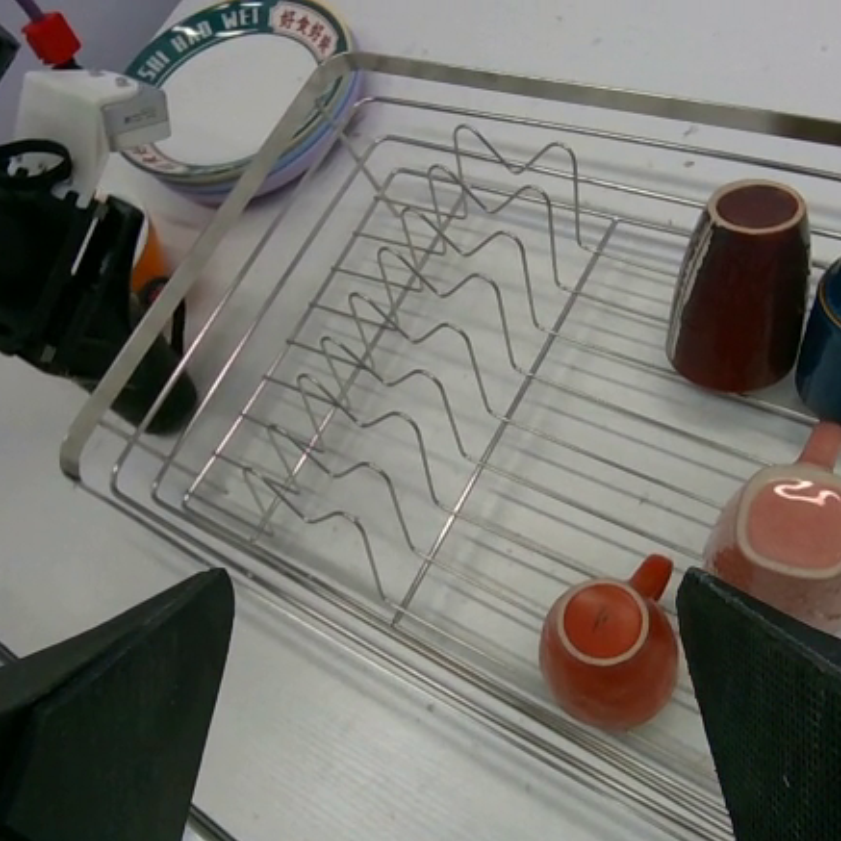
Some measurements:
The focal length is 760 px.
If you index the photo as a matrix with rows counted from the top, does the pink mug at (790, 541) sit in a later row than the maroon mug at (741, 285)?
yes
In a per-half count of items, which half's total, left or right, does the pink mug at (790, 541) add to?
right
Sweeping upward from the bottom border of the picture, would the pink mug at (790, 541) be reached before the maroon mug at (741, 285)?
yes
